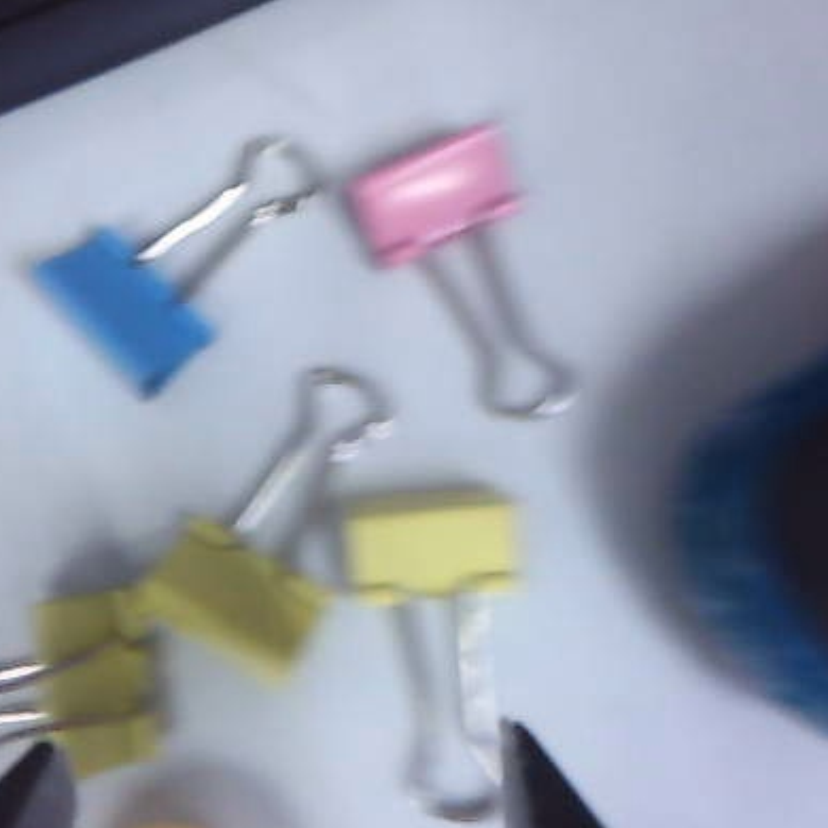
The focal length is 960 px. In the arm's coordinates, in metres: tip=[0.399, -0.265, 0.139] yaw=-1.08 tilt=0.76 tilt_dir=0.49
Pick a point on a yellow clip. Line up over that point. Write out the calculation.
Yellow clip: pixel (417, 542)
Spot straight below the gripper: (314, 710)
Error right in the image ≈ 0.015 m
Error up in the image ≈ 0.025 m
Image right, in the arm's axes = (cos(yaw), sin(yaw)) = (cos(-1.08), sin(-1.08)) = (0.471, -0.882)
Image up, in the arm's axes = (-sin(yaw), cos(yaw)) = (0.882, 0.471)
Move = error right · image right + error up · image up = 0.015 · (0.471, -0.882) + 0.025 · (0.882, 0.471) = (0.029, -0.001) m
Target = tip + move = (0.399, -0.265) + (0.029, -0.001) = (0.428, -0.266) m
Length of the move = √(0.029² + (-0.001)²) = 0.029 m
Lined up to begin with (within 0.02 m)? 0.029 ≥ 0.02, so no
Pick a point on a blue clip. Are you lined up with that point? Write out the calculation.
Blue clip: pixel (130, 308)
Spot straight below the gripper: (314, 710)
Error right in the image ≈ -0.031 m
Error up in the image ≈ 0.061 m
Image right, in the arm's axes = (cos(yaw), sin(yaw)) = (cos(-1.08), sin(-1.08)) = (0.471, -0.882)
Image up, in the arm's axes = (-sin(yaw), cos(yaw)) = (0.882, 0.471)
Move = error right · image right + error up · image up = -0.031 · (0.471, -0.882) + 0.061 · (0.882, 0.471) = (0.039, 0.056) m
Target = tip + move = (0.399, -0.265) + (0.039, 0.056) = (0.438, -0.209) m
Length of the move = √(0.039² + 0.056²) = 0.068 m
Lined up (within 0.02 m)? 0.068 ≥ 0.02, so no
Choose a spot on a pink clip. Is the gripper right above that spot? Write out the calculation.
Pink clip: pixel (446, 190)
Spot straight below the gripper: (314, 710)
Error right in the image ≈ 0.019 m
Error up in the image ≈ 0.083 m
Image right, in the arm's axes = (cos(yaw), sin(yaw)) = (cos(-1.08), sin(-1.08)) = (0.471, -0.882)
Image up, in the arm's axes = (-sin(yaw), cos(yaw)) = (0.882, 0.471)
Move = error right · image right + error up · image up = 0.019 · (0.471, -0.882) + 0.083 · (0.882, 0.471) = (0.082, 0.022) m
Target = tip + move = (0.399, -0.265) + (0.082, 0.022) = (0.481, -0.243) m
Length of the move = √(0.082² + 0.022²) = 0.085 m
Lined up (within 0.02 m)? 0.085 ≥ 0.02, so no
